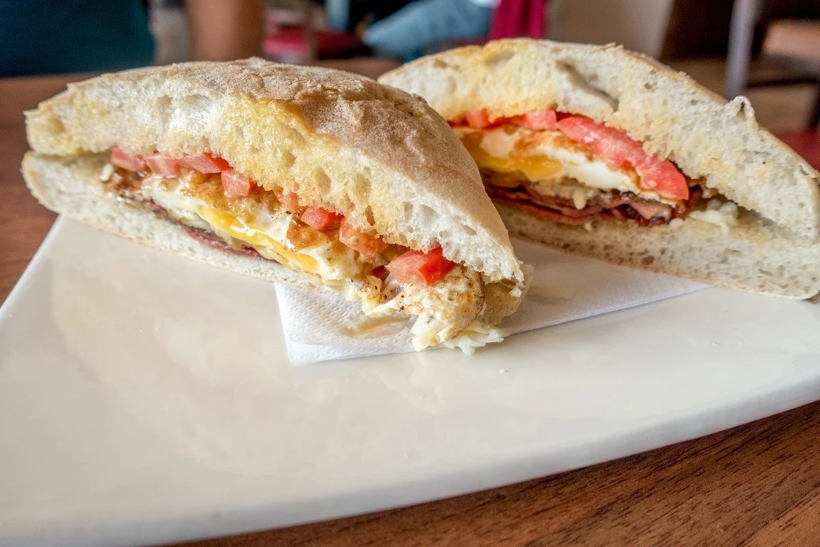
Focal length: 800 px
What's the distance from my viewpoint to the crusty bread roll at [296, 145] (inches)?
Approx. 8.3 inches.
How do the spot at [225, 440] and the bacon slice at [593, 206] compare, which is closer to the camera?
The spot at [225, 440].
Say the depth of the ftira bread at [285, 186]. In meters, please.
Approx. 0.221 meters.
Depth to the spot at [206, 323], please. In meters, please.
Approx. 0.215 meters.
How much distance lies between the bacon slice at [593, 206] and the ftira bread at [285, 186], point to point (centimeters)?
Approx. 10.4 centimeters.
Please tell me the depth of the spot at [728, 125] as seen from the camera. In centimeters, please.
Approx. 23.2 centimeters.
